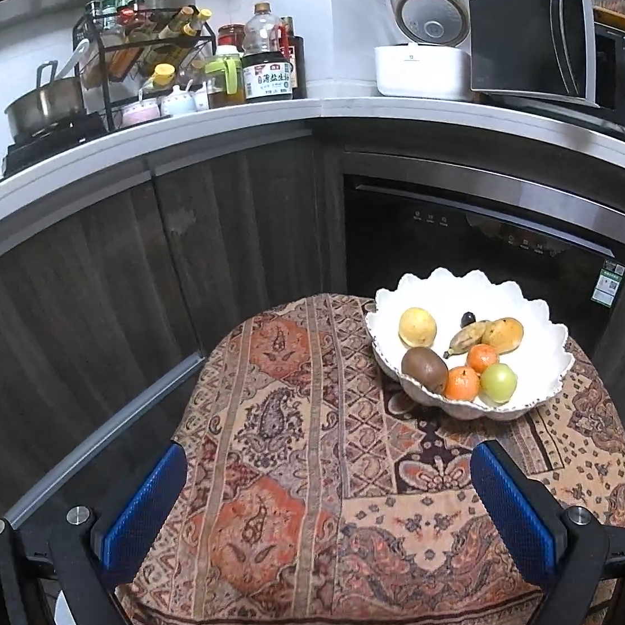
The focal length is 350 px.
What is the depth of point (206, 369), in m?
0.487
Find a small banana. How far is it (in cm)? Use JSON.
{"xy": [468, 336], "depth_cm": 46.6}
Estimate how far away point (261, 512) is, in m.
0.316
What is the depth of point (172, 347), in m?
0.542
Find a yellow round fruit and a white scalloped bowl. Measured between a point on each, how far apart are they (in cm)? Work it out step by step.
Yellow round fruit: pixel (415, 326), depth ≈ 45.6 cm
White scalloped bowl: pixel (540, 361), depth ≈ 42.3 cm
Gap across the image ≈ 18.9 cm
Depth gap = 45.6 − 42.3 = 3.3 cm
Distance = √(gap across the image² + depth gap²) = √(18.9² + 3.3²) = 19.2 cm
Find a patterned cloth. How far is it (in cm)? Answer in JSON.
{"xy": [327, 549], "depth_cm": 28.4}
